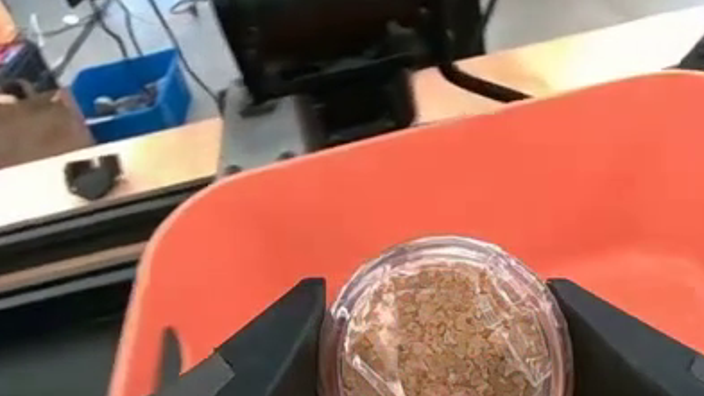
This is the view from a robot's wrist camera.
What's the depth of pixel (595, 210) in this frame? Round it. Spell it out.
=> eight inches
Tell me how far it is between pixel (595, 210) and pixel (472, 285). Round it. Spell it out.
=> six inches
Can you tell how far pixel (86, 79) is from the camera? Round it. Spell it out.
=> ninety-five inches
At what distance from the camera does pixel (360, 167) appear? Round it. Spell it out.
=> eight inches
